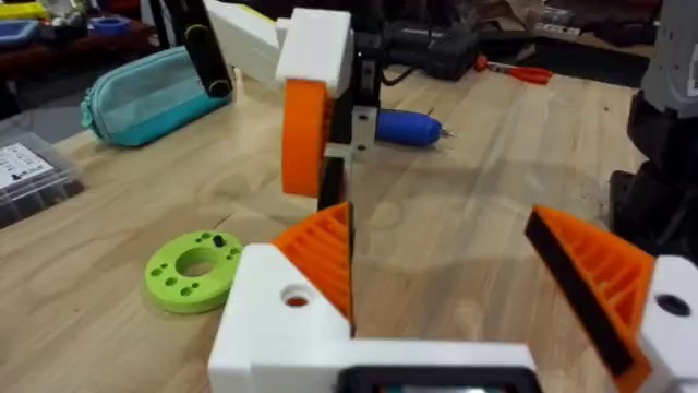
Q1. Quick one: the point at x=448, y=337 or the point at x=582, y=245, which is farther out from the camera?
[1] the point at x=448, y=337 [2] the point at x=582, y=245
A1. [1]

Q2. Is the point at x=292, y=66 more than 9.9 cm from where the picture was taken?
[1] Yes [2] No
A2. [1]

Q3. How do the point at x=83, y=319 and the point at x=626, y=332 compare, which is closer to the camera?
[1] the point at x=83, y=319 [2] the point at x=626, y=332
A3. [2]

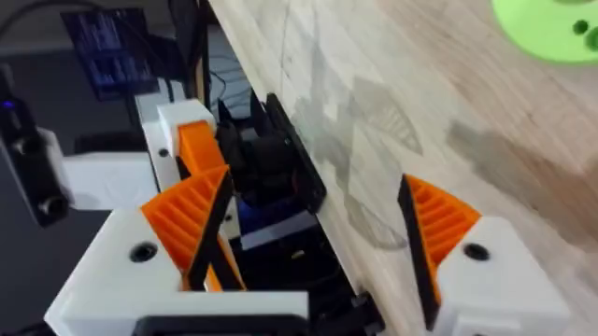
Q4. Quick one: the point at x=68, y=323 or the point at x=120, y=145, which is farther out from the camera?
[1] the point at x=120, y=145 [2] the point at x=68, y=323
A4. [1]

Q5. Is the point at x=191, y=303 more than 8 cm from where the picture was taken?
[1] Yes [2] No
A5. [1]

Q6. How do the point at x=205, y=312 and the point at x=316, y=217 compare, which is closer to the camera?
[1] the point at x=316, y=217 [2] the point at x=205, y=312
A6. [2]

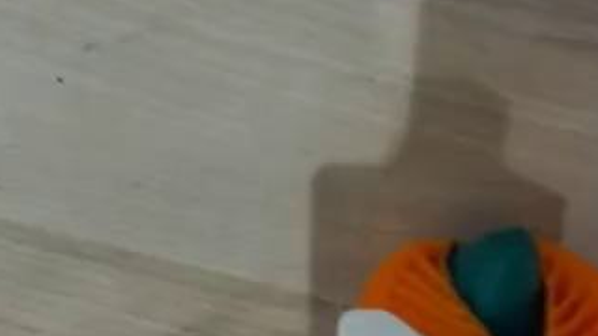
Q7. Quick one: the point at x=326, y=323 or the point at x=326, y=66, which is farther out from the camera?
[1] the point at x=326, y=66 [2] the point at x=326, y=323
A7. [2]

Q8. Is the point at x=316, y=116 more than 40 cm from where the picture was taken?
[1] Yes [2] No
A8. [2]

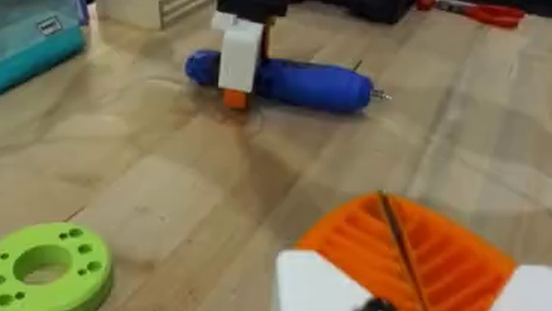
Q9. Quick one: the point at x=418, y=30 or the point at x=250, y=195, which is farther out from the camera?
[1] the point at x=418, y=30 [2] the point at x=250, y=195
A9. [1]

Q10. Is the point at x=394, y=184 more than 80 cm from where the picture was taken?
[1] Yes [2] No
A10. [2]

